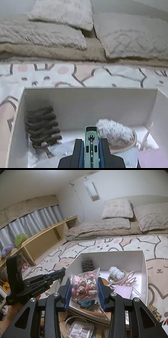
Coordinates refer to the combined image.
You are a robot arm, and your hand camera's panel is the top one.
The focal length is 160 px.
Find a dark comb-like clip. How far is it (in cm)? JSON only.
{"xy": [43, 130], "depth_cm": 29.3}
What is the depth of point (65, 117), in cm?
33.9
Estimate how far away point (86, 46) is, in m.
0.791
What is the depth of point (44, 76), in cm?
58.4
